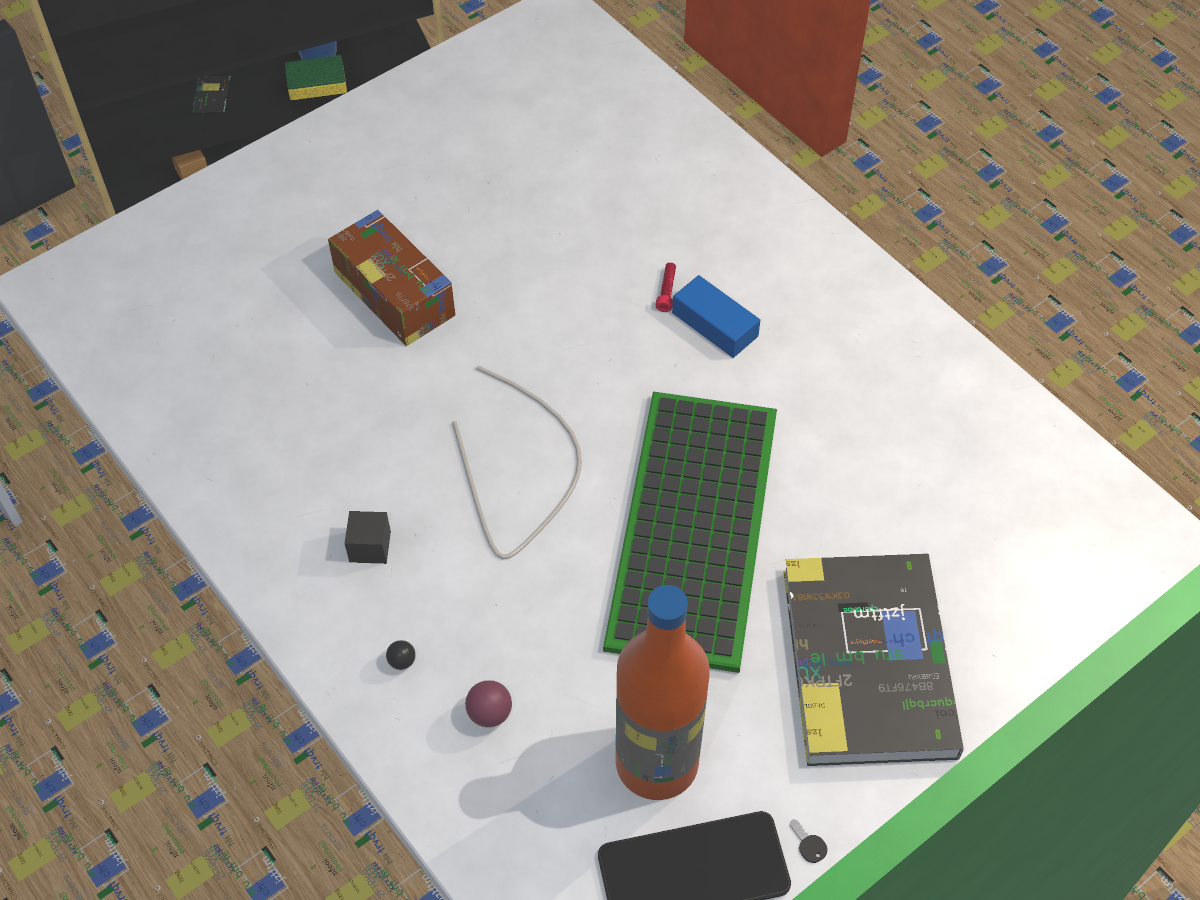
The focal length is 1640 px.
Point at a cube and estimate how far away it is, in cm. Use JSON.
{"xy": [367, 537], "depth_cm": 158.1}
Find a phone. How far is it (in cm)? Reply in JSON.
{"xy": [699, 862], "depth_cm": 143.0}
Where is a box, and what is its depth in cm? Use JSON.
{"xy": [392, 277], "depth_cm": 173.4}
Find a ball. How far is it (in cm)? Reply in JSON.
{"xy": [400, 655], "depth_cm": 152.3}
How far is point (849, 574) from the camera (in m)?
1.571
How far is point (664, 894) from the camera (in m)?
1.414
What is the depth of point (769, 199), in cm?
187.3
